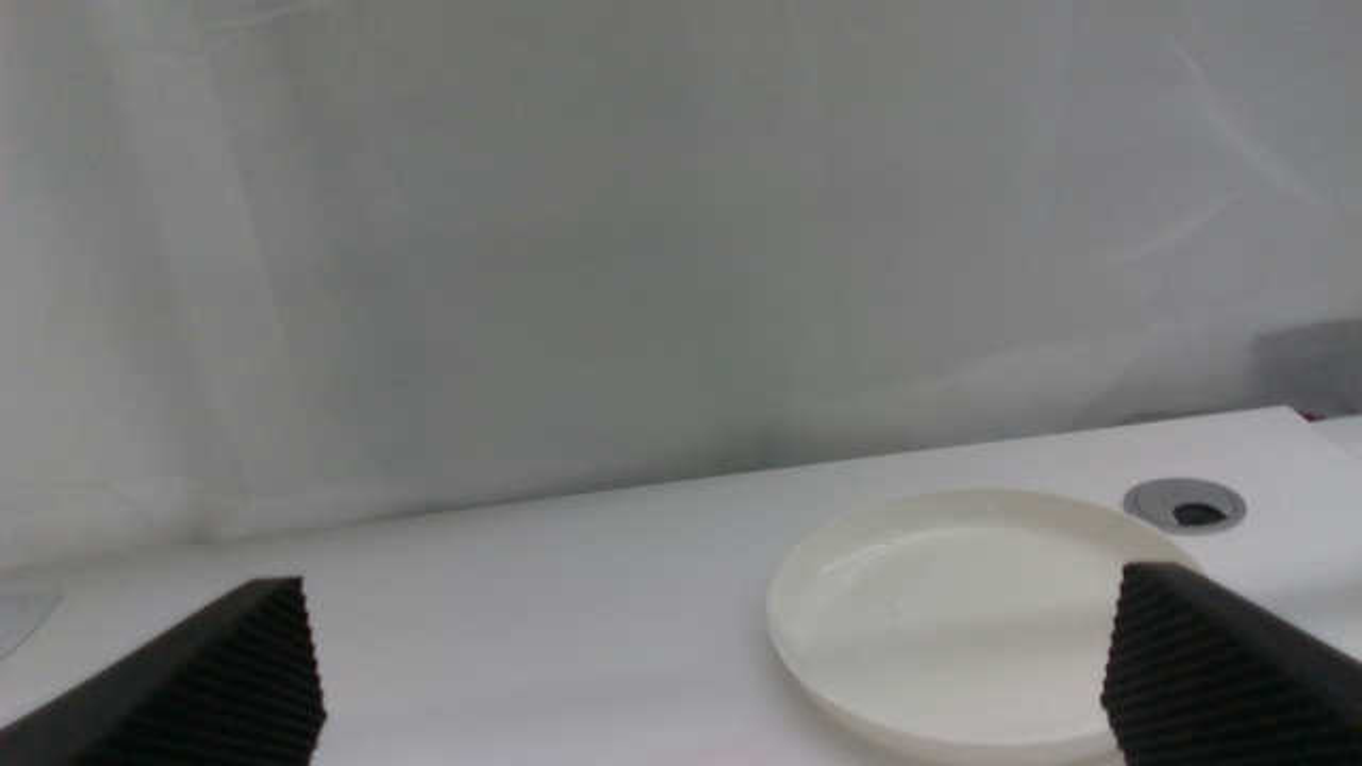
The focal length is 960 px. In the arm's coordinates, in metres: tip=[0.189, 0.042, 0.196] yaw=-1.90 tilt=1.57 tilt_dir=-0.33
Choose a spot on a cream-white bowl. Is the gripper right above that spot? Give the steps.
Cream-white bowl: at (984, 613)
Spot straight below the gripper: below the picture
Offset right in the picture ~ 0.110 m
Offset up in the picture ~ 0.270 m
Picture right, in the arm's axes = (cos(yaw), sin(yaw)) = (cos(-1.90), sin(-1.90)) = (-0.323, -0.946)
Picture up, in the arm's axes = (-sin(yaw), cos(yaw)) = (0.946, -0.323)
Move = offset right * picture right + offset up * picture up = 0.110 * (-0.323, -0.946) + 0.270 * (0.946, -0.323) = (0.220, -0.191) m
New position = tip + move = (0.189, 0.042) + (0.220, -0.191) = (0.409, -0.149) m
Distance to move = sqrt(0.220**2 + (-0.191)**2) = 0.291 m
Lined up (within 0.02 m)? 0.291 >= 0.02, so no
